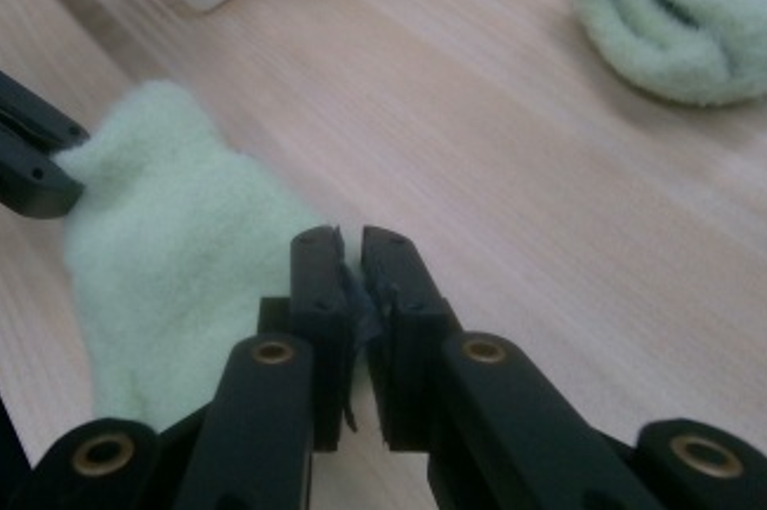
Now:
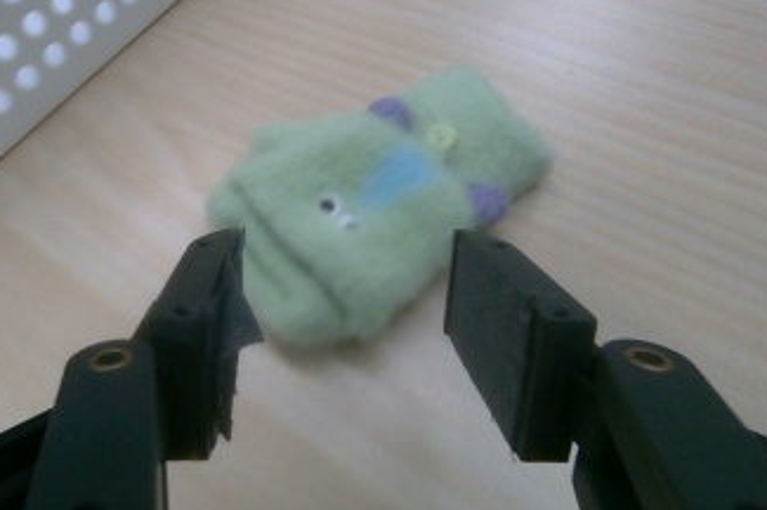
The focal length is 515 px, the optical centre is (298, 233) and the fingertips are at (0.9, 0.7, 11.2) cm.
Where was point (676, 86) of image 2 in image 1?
out of view
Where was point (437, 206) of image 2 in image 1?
out of view
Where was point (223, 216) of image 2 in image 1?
out of view
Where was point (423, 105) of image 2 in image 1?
out of view
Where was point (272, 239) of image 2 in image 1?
out of view
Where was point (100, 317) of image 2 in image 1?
[435, 63]
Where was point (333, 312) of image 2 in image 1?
[723, 64]
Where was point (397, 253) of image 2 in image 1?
out of view
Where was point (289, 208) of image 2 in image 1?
out of view
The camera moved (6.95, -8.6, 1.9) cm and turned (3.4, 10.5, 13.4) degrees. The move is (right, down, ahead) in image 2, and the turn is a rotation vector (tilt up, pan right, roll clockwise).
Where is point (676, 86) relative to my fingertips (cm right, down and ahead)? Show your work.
Same point in image 1: out of view, so can't triangulate
Estimated depth ≈ 19.5 cm
Right of the camera ≈ 14.5 cm
Down from the camera ≈ -5.6 cm
Offset = (right, down, depth) - fingertips = (14.5, -5.6, 19.5) - (0.9, 0.7, 11.2) = (13.6, -6.3, 8.3) cm
If I closed now, would that point be between the fingertips? no
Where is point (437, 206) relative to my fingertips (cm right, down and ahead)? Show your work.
Same point in image 1: out of view, so can't triangulate
Estimated depth ≈ 15.5 cm
Right of the camera = (x - centre x) × depth / focal length = (437 - 298) × 15.5 / 515 = 4.2 cm
Down from the camera = (y - centre y) × depth / focal length = (206 - 233) × 15.5 / 515 = -0.8 cm
Offset = (right, down, depth) - fingertips = (4.2, -0.8, 15.5) - (0.9, 0.7, 11.2) = (3.3, -1.5, 4.3) cm
If I closed now, would that point be between the fingertips? no
